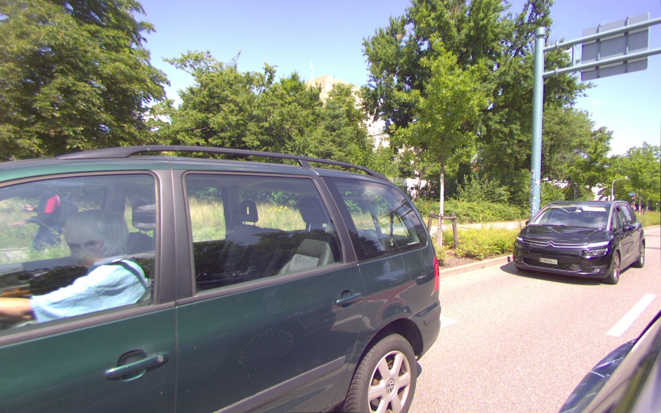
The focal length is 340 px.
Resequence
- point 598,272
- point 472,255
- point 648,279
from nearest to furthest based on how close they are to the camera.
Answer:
point 598,272, point 648,279, point 472,255

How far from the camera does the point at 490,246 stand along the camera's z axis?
29.8 feet

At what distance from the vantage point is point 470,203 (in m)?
21.5

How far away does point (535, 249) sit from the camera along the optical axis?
7049mm

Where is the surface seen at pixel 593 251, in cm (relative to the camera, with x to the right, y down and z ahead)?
(510, 90, 652)

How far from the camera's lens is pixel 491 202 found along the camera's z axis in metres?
23.0

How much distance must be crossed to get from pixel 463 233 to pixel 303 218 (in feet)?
29.2

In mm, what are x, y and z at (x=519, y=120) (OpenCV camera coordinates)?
(12947, -5260, 22902)

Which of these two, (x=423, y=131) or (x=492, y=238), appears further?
(x=492, y=238)

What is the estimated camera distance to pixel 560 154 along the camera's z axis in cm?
3225

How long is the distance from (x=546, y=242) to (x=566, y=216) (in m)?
2.30

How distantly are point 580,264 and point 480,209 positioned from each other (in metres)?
15.6

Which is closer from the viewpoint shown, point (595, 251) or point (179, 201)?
point (179, 201)

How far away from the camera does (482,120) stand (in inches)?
930

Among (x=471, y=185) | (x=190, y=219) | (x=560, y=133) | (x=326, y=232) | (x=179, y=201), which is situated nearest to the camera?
(x=190, y=219)

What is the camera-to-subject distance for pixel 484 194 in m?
24.0

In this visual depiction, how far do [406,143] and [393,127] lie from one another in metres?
0.66

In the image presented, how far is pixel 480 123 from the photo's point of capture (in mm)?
23462

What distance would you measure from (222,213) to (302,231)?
2054 millimetres

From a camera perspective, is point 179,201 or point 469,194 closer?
point 179,201

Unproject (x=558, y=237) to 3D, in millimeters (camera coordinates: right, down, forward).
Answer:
(4594, 669, 6764)

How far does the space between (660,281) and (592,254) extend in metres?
1.63

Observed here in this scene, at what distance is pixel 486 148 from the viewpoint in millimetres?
42023
